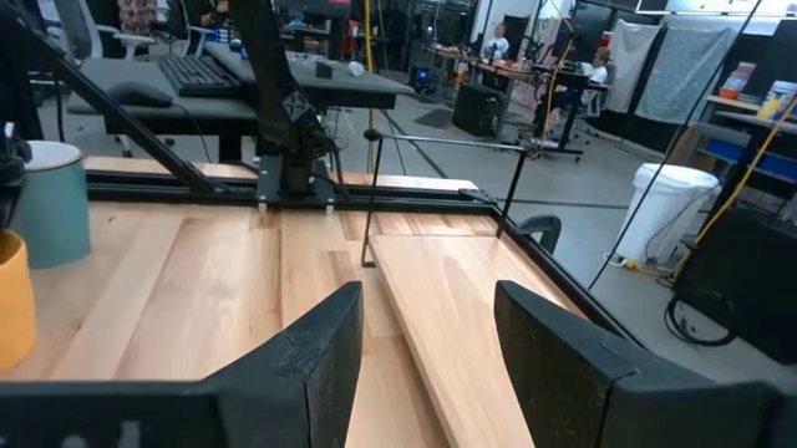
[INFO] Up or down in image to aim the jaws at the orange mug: Down
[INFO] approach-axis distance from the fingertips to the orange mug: 18 centimeters
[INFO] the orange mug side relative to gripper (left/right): Left
